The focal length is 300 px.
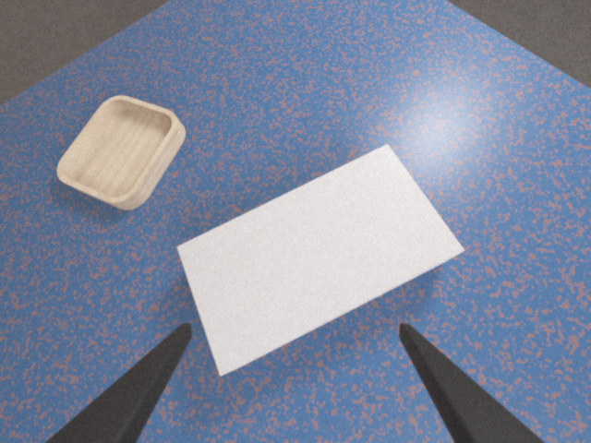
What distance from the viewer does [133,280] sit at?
0.298 metres

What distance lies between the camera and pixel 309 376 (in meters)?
0.251

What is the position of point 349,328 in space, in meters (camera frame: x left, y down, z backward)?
(-0.047, 0.094, -0.260)

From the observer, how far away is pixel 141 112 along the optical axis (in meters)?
0.366

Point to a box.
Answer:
[312,257]

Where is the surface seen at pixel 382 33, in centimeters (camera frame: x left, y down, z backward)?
(-10.9, -23.4, -36.8)

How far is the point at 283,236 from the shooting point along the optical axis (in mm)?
245

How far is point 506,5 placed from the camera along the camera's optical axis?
4.627 ft

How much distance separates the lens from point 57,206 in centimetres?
33.9

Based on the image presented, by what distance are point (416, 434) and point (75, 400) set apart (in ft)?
0.968

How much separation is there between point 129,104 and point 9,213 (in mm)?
187

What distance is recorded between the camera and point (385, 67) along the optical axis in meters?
0.350

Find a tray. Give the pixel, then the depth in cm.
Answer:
(122, 151), 35.0 cm

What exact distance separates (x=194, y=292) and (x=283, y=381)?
0.107 metres

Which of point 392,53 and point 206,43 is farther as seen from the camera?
point 206,43

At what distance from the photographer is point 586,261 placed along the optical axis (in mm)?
255

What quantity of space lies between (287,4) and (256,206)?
0.300 meters

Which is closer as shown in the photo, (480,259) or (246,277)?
(246,277)

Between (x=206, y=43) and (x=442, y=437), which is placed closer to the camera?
(x=442, y=437)
